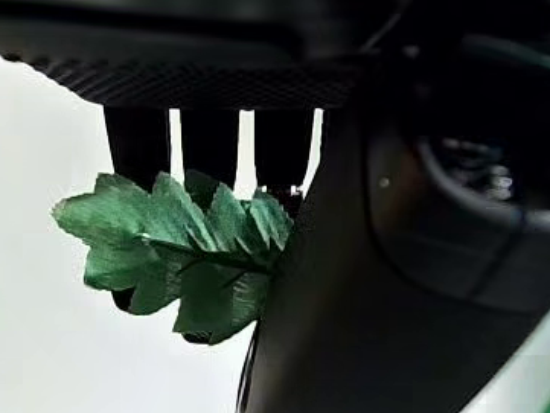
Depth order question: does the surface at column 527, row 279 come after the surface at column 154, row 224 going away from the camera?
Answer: No
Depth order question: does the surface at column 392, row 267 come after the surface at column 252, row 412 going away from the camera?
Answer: No
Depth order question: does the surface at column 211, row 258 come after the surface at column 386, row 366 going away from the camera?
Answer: Yes
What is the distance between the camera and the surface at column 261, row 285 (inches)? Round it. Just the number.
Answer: 4
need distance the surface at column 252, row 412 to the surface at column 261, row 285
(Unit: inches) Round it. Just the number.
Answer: 1
